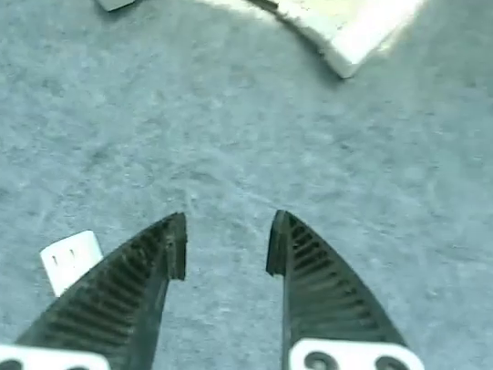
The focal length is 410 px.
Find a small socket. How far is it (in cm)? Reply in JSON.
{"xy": [69, 261], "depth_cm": 25.1}
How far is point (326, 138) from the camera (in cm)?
25.5
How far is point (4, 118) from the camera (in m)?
0.263
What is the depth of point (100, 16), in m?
0.254
